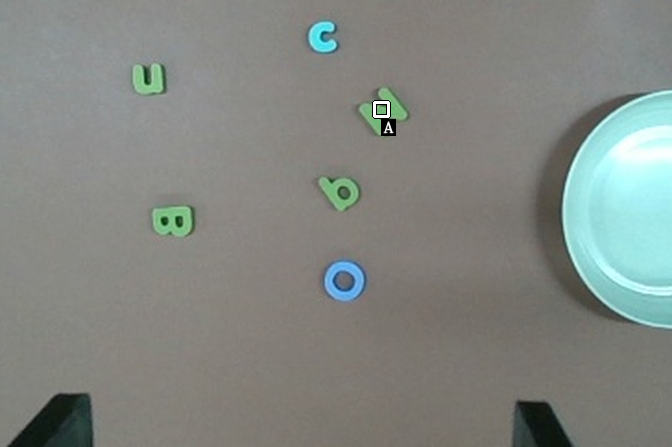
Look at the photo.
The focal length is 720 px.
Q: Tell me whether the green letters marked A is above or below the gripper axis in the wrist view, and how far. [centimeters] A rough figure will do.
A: 7 cm up
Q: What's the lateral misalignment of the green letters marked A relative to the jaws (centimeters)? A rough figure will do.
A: 4 cm right
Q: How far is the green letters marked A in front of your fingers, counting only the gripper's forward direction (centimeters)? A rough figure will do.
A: about 43 cm
